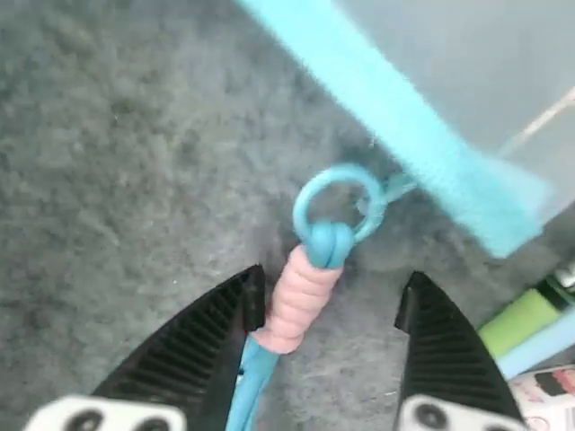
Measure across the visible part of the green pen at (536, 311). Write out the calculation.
True span ≈ 1.1 cm
Edge pixels: (523, 293), (546, 325)
Span in pixels = sqrt((546 - 523)^2 + (325 - 293)^2) = 39 px
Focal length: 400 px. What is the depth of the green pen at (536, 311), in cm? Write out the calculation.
Depth = focal length * true span / span in pixels = 400 * 1.1 / 39 = 11.3 cm
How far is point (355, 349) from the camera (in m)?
0.132
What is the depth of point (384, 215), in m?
0.113
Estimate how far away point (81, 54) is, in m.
0.097
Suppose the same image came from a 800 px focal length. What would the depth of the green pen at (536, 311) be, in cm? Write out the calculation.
Depth = focal length * true span / span in pixels = 800 * 1.1 / 39 = 22.6 cm
